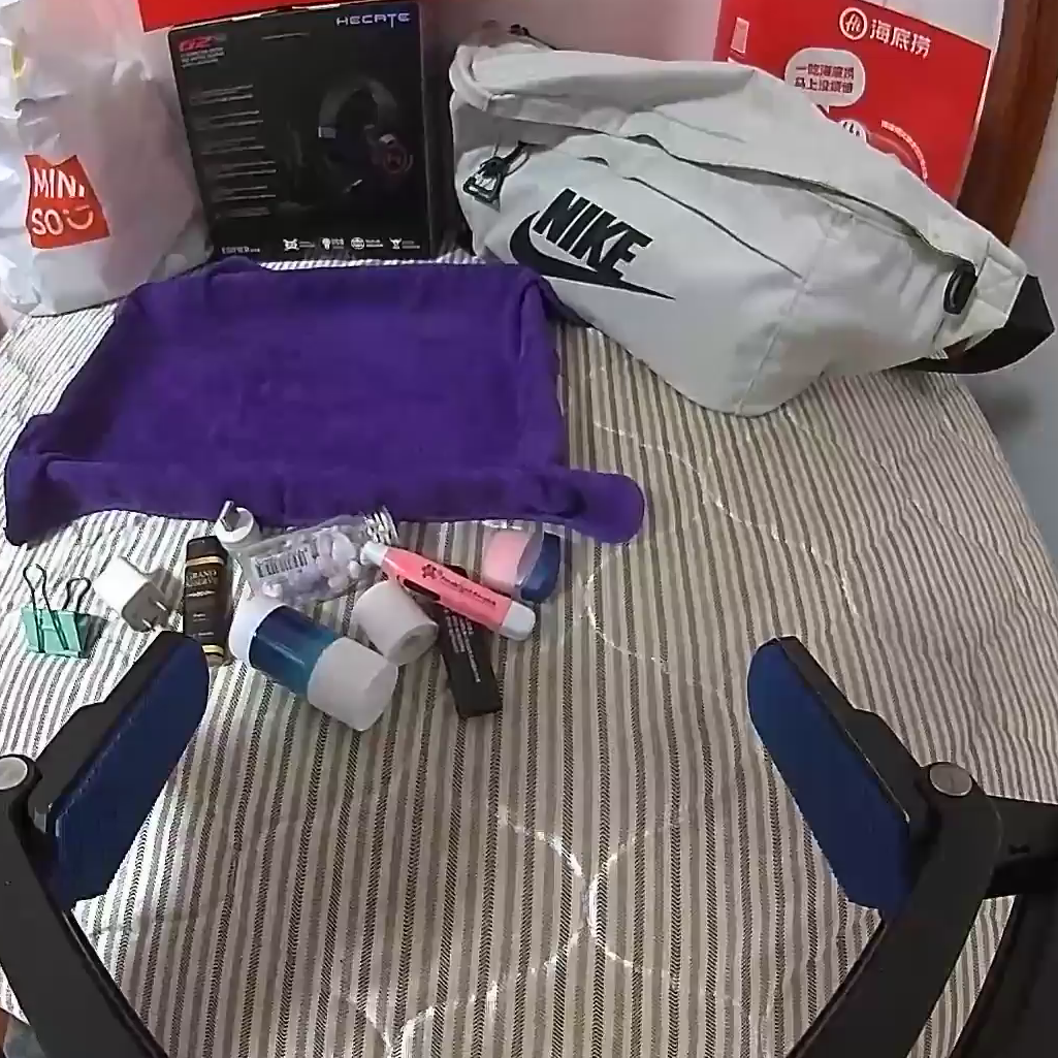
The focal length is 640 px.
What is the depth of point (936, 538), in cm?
33.0
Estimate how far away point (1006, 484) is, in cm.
35.9
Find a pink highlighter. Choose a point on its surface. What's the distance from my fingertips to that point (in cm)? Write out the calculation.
Where the fingertips would meet: at (484, 631), depth ≈ 12.9 cm
Pink highlighter: at (479, 604), depth ≈ 29.5 cm
Forward = object depth − fingertip depth = 29.5 − 12.9 = 16.6 cm
Right of the fingertips ≈ -0.1 cm
Down from the fingertips ≈ 3.4 cm
Straight-line distance = √(forward² + right² + down²) = √(16.6² + (-0.1)² + 3.4²) = 16.9 cm
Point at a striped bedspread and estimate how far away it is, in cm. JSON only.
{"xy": [582, 889], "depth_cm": 21.8}
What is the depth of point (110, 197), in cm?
42.8
